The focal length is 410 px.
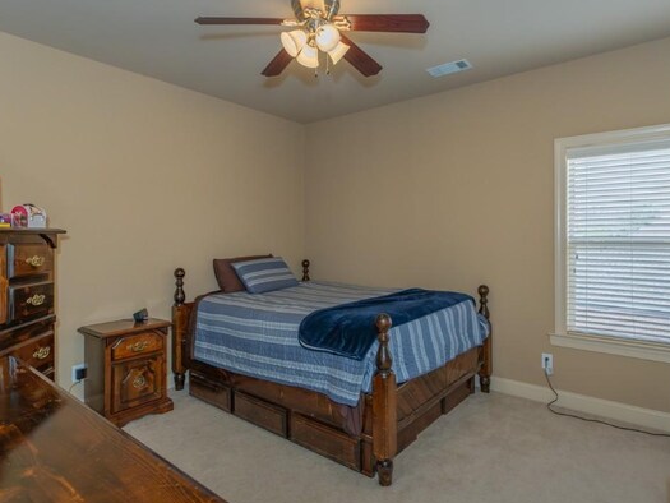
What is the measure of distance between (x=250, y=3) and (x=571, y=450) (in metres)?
3.19

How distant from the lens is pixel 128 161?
3.38 meters

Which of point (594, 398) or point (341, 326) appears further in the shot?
point (594, 398)

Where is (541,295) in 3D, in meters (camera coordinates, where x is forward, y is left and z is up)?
(3.15, -1.62, -0.34)

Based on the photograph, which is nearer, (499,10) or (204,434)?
(499,10)

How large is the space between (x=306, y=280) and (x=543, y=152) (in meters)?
2.71

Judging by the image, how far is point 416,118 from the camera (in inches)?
151

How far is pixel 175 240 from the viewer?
3688mm

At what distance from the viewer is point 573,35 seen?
2.58 m

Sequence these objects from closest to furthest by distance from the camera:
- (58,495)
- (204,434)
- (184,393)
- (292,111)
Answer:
1. (58,495)
2. (204,434)
3. (184,393)
4. (292,111)

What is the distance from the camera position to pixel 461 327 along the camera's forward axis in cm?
295

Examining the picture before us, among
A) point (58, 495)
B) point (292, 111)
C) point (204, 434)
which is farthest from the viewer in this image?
point (292, 111)

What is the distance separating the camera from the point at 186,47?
9.52 feet

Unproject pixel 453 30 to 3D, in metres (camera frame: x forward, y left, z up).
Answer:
(2.55, -0.74, 1.38)

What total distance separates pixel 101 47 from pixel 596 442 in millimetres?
4162

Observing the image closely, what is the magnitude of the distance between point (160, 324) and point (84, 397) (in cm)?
75

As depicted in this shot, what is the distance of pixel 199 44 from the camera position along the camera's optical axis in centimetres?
284

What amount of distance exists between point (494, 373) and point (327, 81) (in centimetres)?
281

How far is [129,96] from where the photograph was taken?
3364 millimetres

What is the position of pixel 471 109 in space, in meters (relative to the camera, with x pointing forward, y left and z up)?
(3.48, -1.17, 1.22)

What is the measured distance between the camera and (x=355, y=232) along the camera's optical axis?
436cm

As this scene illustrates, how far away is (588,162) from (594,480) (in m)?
2.09
